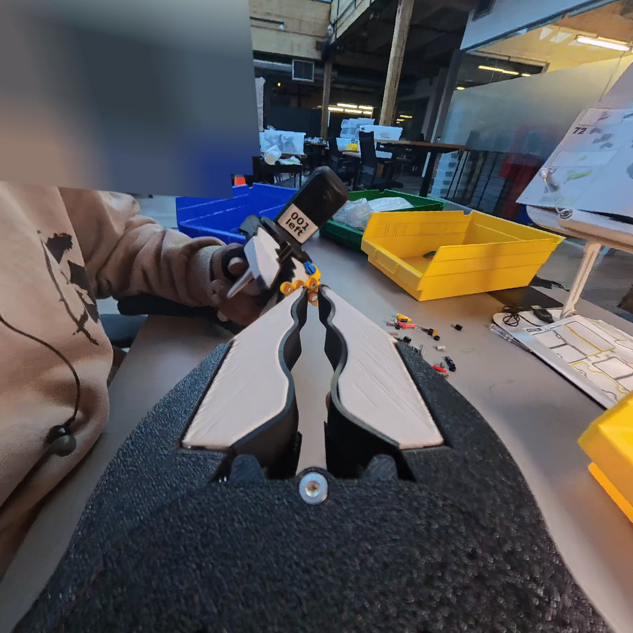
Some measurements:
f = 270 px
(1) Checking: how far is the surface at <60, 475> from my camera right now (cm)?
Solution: 18.9
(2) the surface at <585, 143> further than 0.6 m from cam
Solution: no
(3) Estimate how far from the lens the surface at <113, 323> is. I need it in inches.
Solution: 16.4
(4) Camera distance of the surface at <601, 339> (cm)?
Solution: 35.7
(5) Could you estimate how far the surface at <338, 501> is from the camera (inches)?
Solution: 2.0
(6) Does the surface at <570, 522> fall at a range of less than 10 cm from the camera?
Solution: no
